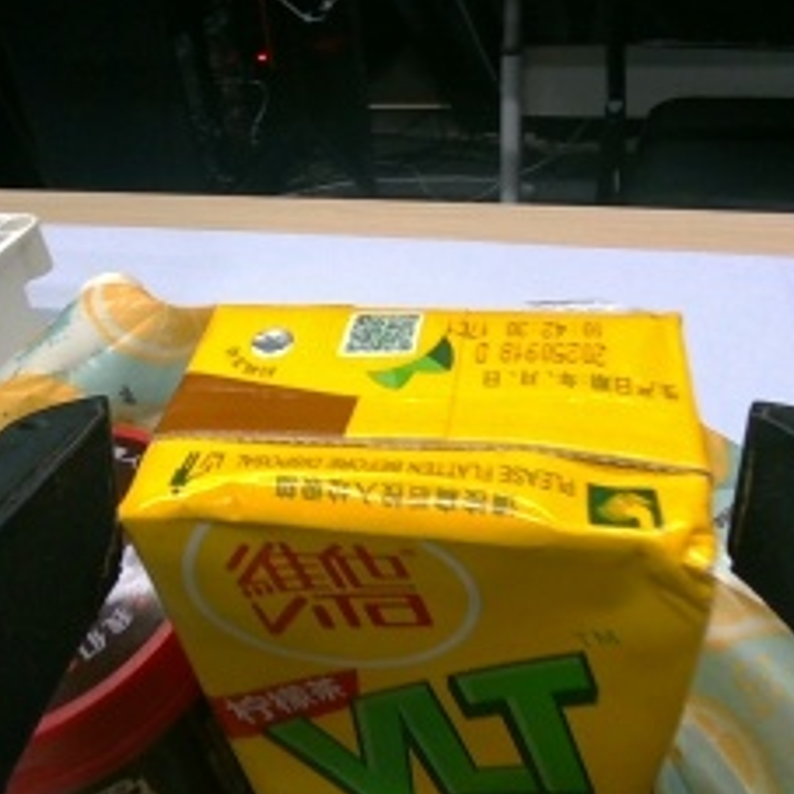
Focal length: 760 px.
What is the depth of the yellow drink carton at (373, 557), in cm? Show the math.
Actual size ≈ 5.8 cm
Edges: (145, 557), (711, 557)
Size in the image = 711 − 145 = 566 px
Depth = focal length × actual size / size in the image = 760 × 5.8 / 566 = 7.8 cm
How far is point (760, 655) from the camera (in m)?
0.16
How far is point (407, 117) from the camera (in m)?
2.21
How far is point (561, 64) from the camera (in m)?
1.56
